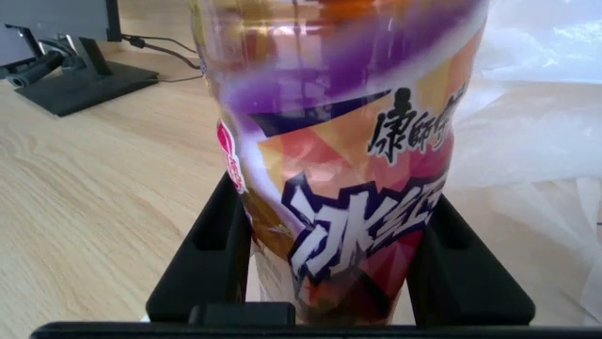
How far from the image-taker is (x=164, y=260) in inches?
8.49
